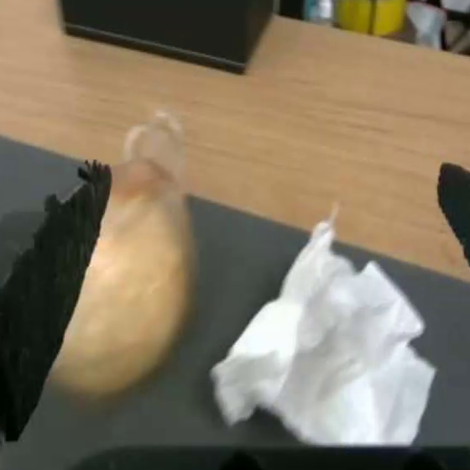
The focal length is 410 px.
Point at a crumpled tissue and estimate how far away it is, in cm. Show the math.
Pixel: (330, 356)
Edges: (264, 305), (420, 419)
Span in the image = √((420 − 264)² + (419 − 305)²) = 193 px
True span ≈ 8.4 cm
Depth = focal length × true span ÷ span in the image = 410 × 8.4 ÷ 193 = 17.8 cm
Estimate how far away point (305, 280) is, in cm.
18.3
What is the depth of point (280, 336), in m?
0.17
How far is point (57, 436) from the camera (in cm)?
19.4
